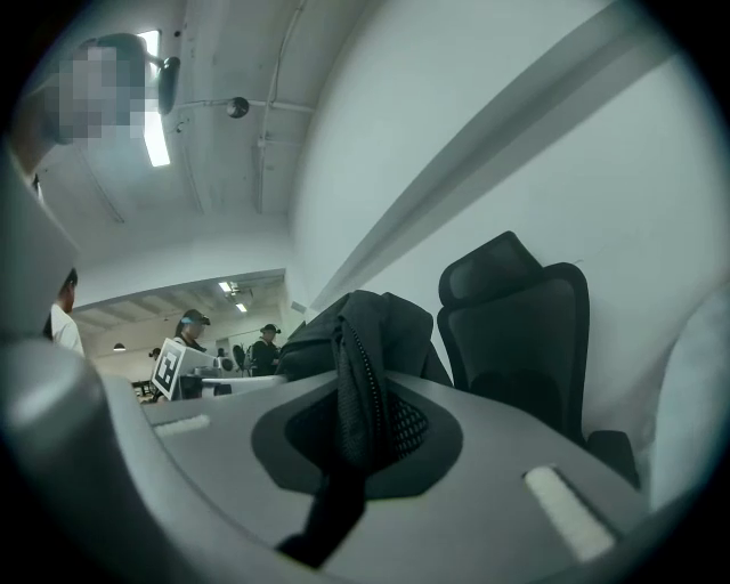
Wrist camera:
- Which of these is closer to the viewer: the point at <496, 259> or the point at <368, 272>? Tell me briefly.
- The point at <496, 259> is nearer the lens.
- Which of these is closer to the viewer: the point at <499, 364> or the point at <439, 220>? Tell me briefly.
- The point at <499, 364> is nearer the lens.
- Which of these is closer to the viewer: the point at <513, 280> or the point at <250, 183>? Tell me briefly.
- The point at <513, 280> is nearer the lens.
- What distance separates the point at <449, 216> from the camera? Tell me briefly.
- Roughly 63 centimetres from the viewpoint.
- How much is the distance from the point at <496, 259> to the point at <250, 183>? Tell me briefly.
- 279 centimetres
- how far the point at <368, 272> from the point at <449, 216>
Tell me briefly.
- The distance is about 66 centimetres.
- Say how far the point at <513, 280> is from the point at <499, 364>. Tell me briefly.
- approx 27 centimetres
